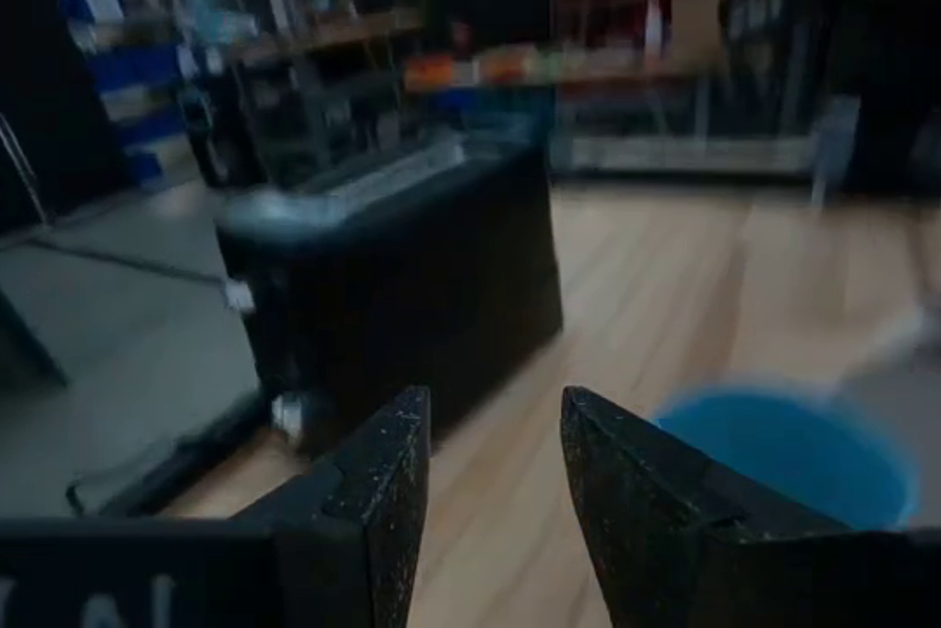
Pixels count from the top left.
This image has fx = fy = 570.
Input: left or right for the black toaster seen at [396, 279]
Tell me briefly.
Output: I'm going with left.
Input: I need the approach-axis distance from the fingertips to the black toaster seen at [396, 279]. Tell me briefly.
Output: Around 0.203m forward.
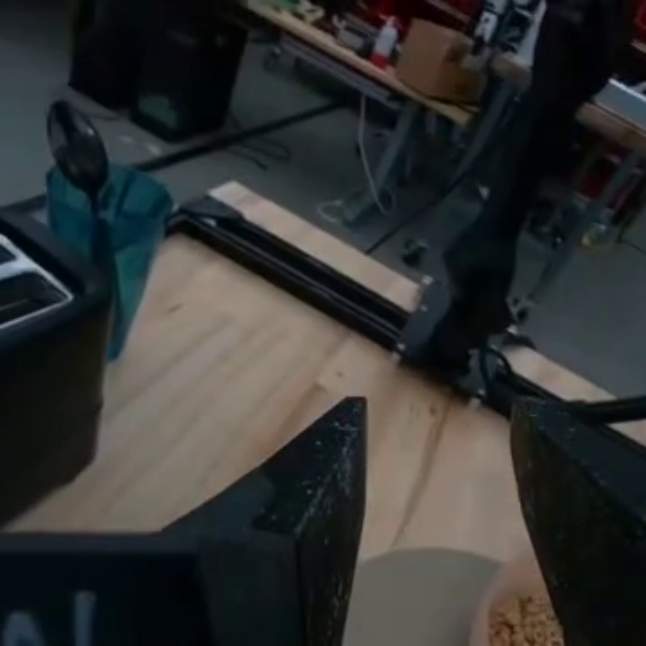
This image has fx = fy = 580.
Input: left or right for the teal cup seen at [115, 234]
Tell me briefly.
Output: I'm going with left.
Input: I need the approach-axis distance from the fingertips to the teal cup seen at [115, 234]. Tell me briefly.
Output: Around 0.373m forward.
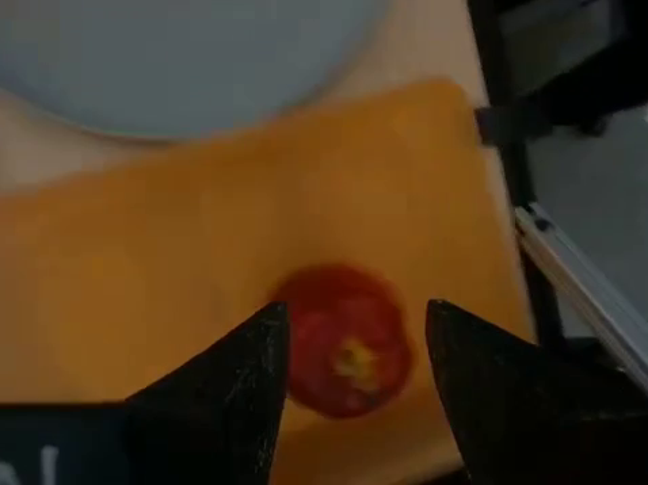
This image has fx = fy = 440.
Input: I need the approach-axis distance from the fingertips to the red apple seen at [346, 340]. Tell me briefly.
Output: Around 0.083m forward.
